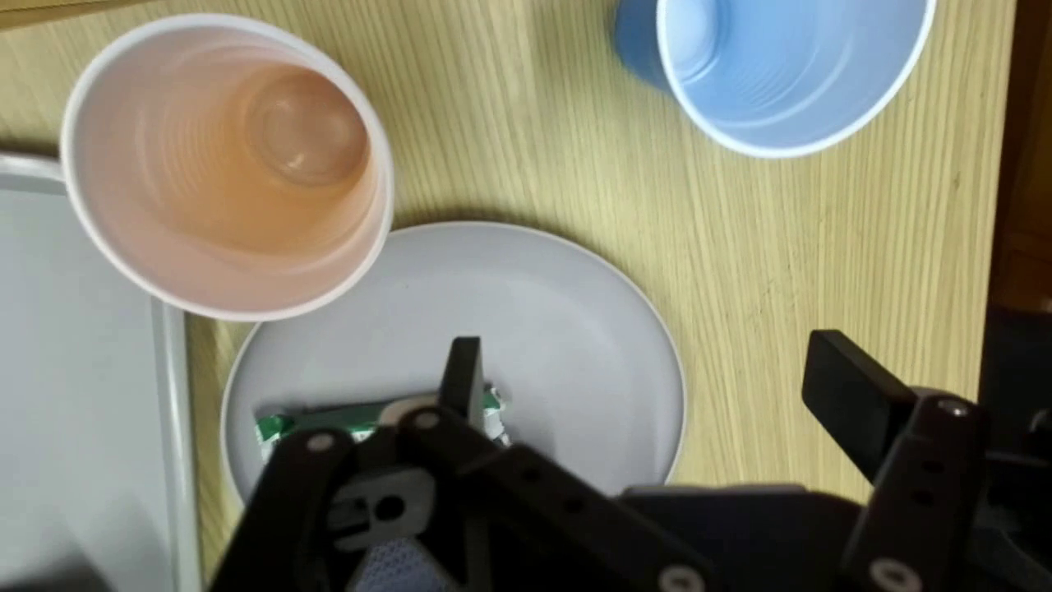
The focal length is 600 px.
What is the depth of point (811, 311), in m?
0.374
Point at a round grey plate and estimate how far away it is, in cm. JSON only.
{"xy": [498, 282], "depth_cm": 33.0}
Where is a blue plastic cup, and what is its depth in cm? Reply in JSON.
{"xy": [783, 71], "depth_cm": 25.0}
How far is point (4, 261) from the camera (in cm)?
28.5
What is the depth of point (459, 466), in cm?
9.7
